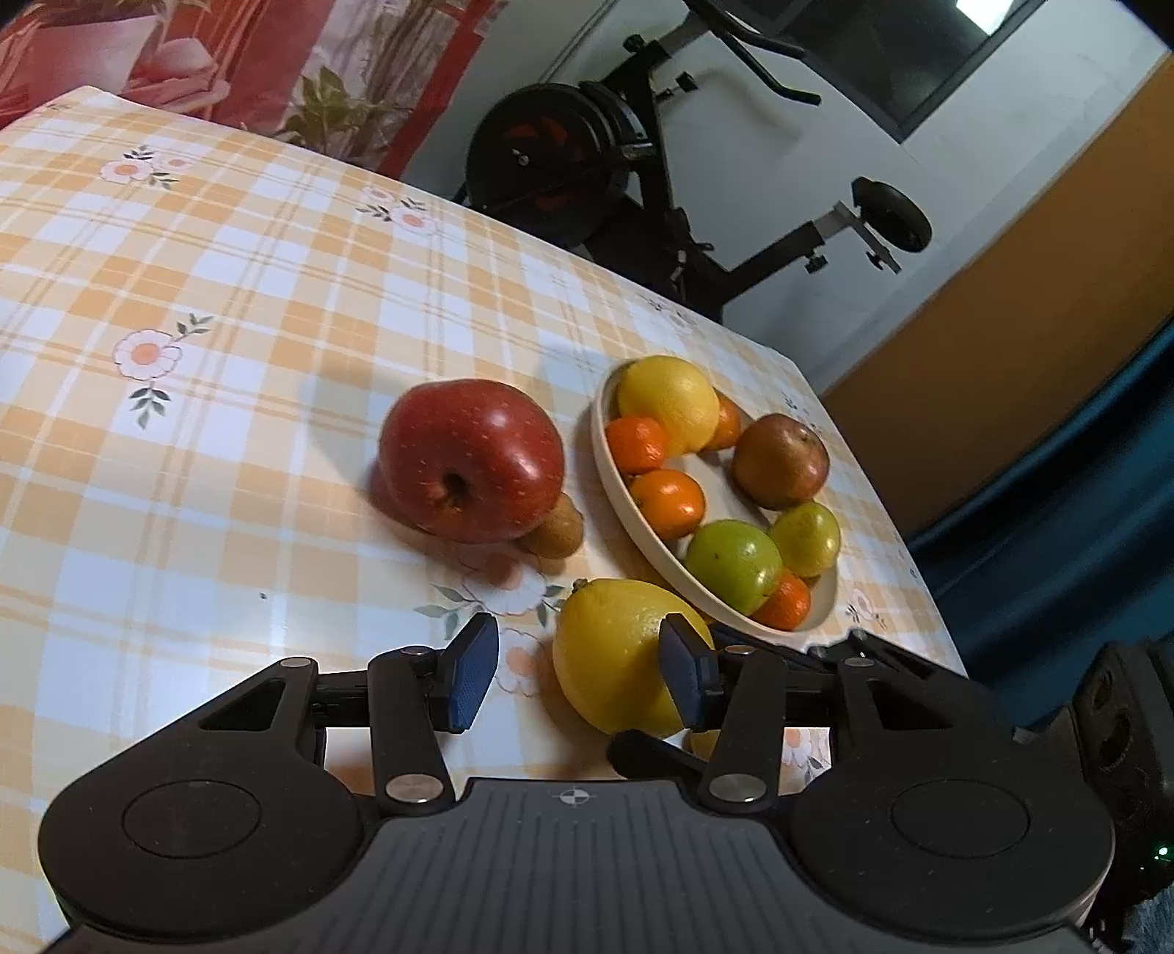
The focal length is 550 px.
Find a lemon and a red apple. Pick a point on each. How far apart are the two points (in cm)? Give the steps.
Lemon: pixel (624, 652), depth ≈ 16.4 cm
Red apple: pixel (469, 458), depth ≈ 17.3 cm
Gap in the image plane ≈ 7.8 cm
Depth gap = 17.3 − 16.4 = 0.9 cm
Total distance = √(gap in the image plane² + depth gap²) = √(7.8² + 0.9²) = 7.9 cm
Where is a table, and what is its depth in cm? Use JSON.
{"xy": [219, 456], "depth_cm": 16.8}
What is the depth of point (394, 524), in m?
0.198
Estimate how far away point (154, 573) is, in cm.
13.2
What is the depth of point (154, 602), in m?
0.128
